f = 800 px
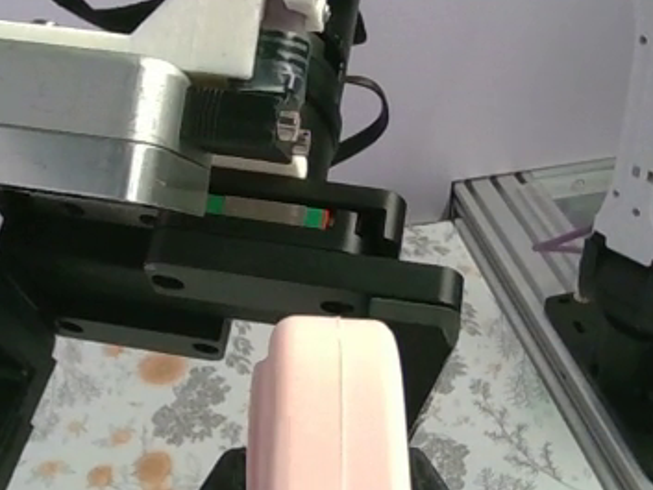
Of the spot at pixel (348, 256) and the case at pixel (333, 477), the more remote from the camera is the spot at pixel (348, 256).
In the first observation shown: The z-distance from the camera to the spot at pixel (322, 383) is 6.3 cm.
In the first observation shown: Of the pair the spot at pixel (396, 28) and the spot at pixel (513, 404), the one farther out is the spot at pixel (396, 28).
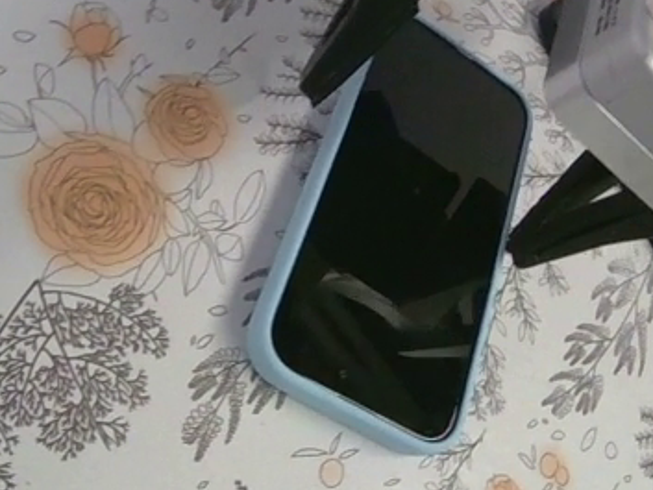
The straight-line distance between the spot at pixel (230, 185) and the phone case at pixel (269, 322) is 4.7 cm.
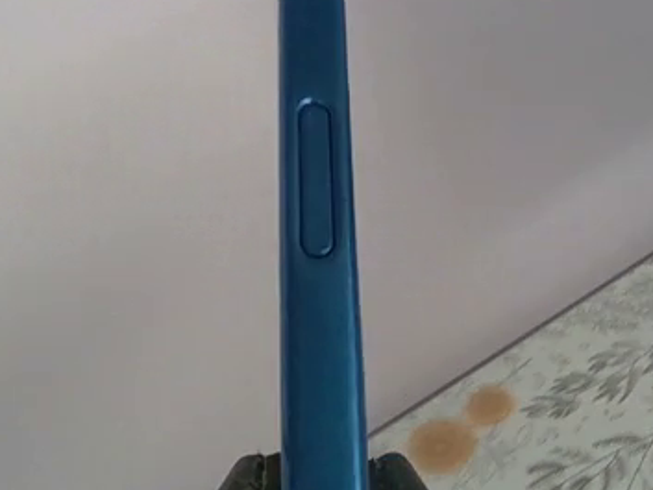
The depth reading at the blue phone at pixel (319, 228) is 8.1 cm.
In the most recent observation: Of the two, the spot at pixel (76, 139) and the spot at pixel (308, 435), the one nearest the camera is the spot at pixel (308, 435).
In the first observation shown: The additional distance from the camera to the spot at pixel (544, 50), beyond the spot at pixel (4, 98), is 71.2 cm.
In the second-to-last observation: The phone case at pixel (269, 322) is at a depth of 23.3 cm.
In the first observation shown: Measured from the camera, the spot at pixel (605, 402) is 64.0 cm away.
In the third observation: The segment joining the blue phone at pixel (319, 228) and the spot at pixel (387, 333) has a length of 41.3 cm.
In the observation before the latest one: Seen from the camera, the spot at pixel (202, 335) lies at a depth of 23.3 cm.
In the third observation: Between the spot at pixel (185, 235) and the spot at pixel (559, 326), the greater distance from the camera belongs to the spot at pixel (559, 326).
